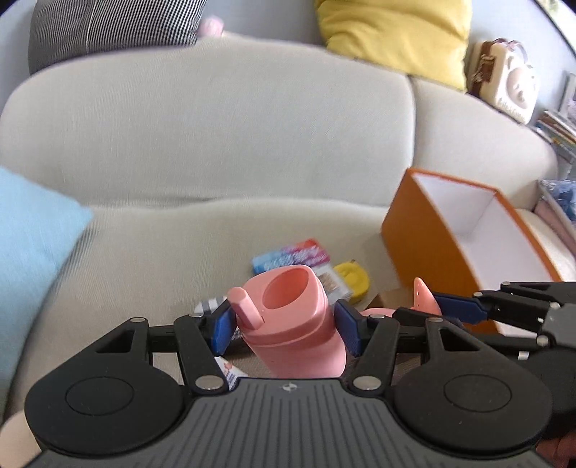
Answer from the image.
From the viewpoint of this shot, is the spot at pixel (x=215, y=277) under 0.47 m away? Answer: Yes
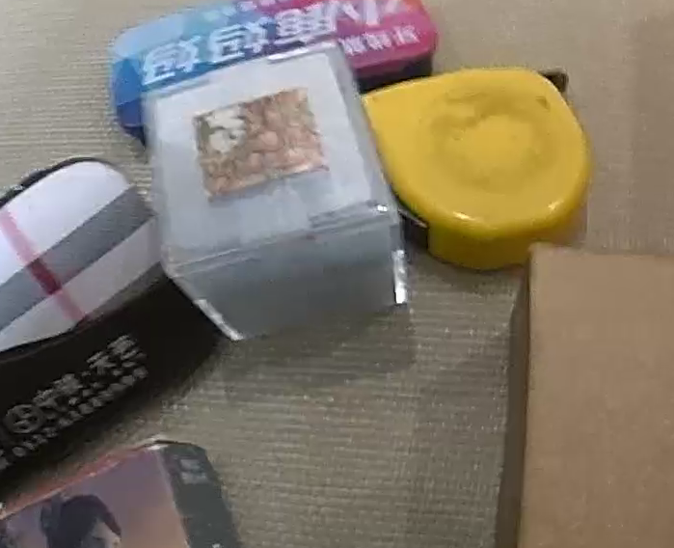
From the viewpoint of this shot, is the spot at pixel (x=301, y=309) under 0.06 m away? Answer: No
